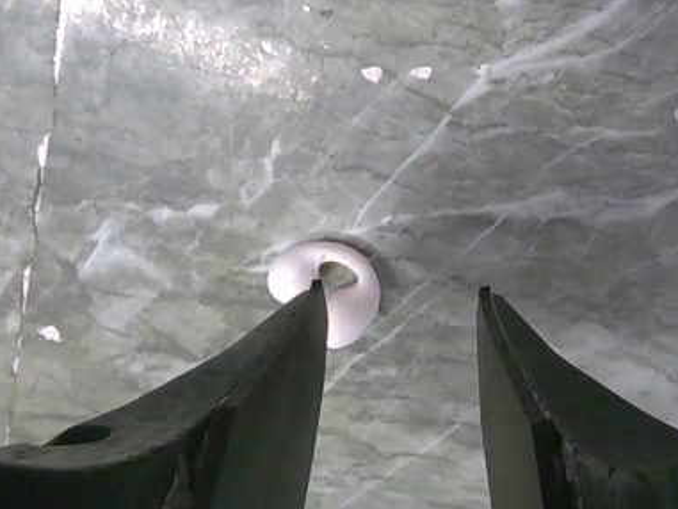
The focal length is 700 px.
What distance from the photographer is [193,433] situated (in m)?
0.08

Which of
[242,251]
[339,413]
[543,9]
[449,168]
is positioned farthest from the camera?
[339,413]

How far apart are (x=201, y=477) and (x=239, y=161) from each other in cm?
10.6

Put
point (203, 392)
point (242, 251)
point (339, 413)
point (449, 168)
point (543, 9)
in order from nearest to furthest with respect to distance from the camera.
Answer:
point (203, 392) < point (543, 9) < point (449, 168) < point (242, 251) < point (339, 413)

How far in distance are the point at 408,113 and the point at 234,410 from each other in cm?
8.9

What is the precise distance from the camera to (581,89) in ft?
0.47

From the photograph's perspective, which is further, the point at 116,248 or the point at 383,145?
the point at 116,248

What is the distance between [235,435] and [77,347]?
13.9cm

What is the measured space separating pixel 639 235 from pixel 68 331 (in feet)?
0.51

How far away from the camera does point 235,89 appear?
161mm

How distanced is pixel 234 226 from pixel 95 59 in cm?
5.0

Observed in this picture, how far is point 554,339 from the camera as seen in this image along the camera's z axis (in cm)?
17.6

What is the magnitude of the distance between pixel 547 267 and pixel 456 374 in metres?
0.04

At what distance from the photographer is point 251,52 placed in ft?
0.51

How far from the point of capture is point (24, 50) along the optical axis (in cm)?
16.7

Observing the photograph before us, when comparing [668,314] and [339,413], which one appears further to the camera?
[339,413]

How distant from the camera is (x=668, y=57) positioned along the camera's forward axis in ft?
0.45

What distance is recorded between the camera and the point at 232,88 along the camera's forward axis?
0.16 metres

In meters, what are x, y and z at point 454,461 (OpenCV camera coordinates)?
(0.034, 0.060, 0.203)

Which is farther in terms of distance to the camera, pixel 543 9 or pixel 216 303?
pixel 216 303

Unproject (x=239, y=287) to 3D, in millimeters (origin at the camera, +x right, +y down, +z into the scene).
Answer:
(-26, 8, 188)

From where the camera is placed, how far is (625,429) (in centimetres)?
7.5

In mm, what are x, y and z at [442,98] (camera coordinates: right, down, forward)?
(23, -34, 151)
